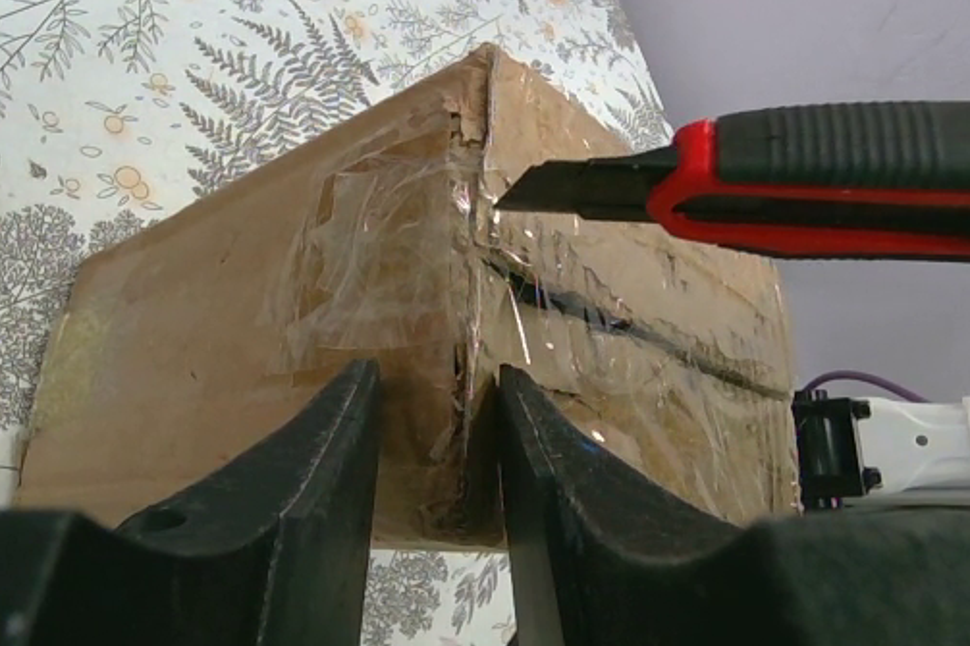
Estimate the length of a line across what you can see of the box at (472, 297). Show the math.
Actual span ≈ 25.6 cm
Edge pixels: (62, 319), (777, 281)
Span in the image = √((777 − 62)² + (319 − 281)²) = 716 px
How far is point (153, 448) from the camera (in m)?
0.199
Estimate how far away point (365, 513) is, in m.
0.114
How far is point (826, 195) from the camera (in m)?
0.122
